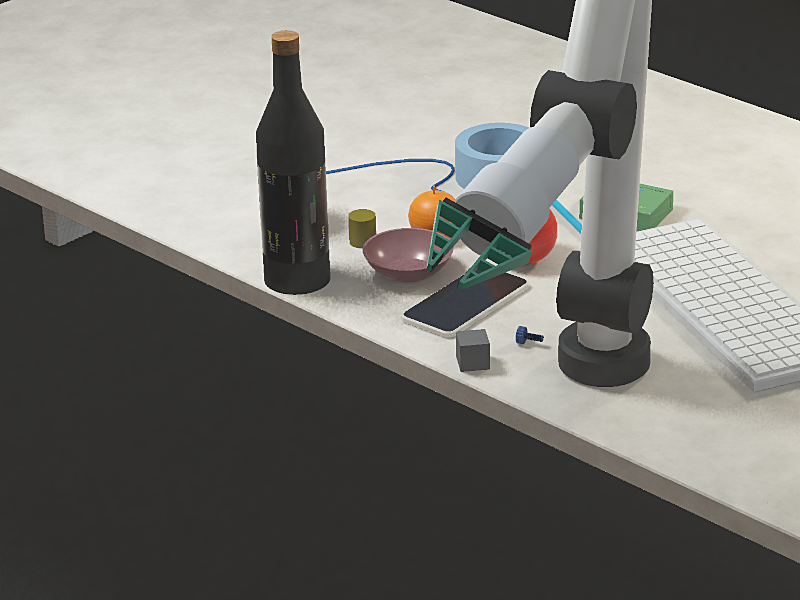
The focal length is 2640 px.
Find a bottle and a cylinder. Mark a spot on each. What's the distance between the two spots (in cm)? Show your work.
Bottle: pixel (292, 180), depth ≈ 291.6 cm
Cylinder: pixel (361, 226), depth ≈ 306.6 cm
Offset in the image plane ≈ 8.7 cm
Depth offset = 306.6 - 291.6 = 15.0 cm
Straight-line distance = √(offset in the image plane² + depth offset²) = √(8.7² + 15.0²) = 17.3 cm
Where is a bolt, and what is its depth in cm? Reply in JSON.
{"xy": [525, 336], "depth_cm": 286.9}
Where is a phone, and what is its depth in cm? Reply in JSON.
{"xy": [463, 305], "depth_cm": 293.8}
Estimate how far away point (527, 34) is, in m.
3.616
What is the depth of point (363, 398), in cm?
415.6
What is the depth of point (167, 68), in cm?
354.7
